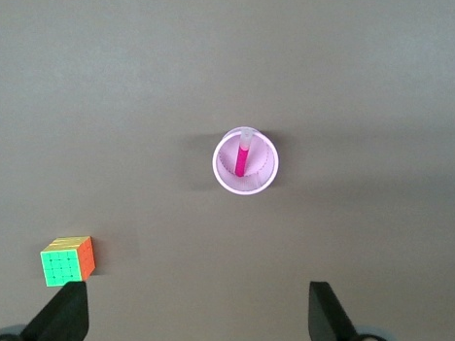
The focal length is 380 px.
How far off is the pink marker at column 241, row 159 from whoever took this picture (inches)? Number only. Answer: 22.3
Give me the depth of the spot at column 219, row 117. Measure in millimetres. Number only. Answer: 607
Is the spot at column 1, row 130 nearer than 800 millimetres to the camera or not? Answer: yes
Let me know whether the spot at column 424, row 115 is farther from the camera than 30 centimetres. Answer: yes
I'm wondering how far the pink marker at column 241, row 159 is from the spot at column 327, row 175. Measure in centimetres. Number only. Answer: 15.5
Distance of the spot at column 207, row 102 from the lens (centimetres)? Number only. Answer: 60.2
